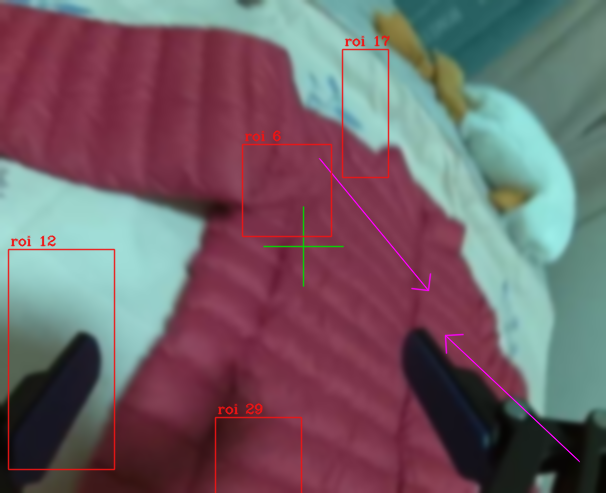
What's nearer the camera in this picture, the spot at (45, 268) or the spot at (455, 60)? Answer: The spot at (45, 268).
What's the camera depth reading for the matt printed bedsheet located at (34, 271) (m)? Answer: 0.15 m.
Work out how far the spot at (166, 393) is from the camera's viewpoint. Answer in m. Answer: 0.16 m.
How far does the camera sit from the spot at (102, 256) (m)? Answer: 0.19 m.
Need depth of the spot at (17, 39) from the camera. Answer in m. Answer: 0.16 m.
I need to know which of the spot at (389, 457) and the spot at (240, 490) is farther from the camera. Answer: The spot at (389, 457).
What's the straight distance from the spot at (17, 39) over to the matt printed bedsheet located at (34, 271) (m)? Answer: 0.17 m.
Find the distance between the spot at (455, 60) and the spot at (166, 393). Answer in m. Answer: 1.39 m.
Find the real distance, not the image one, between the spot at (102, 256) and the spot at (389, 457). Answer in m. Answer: 0.25 m.
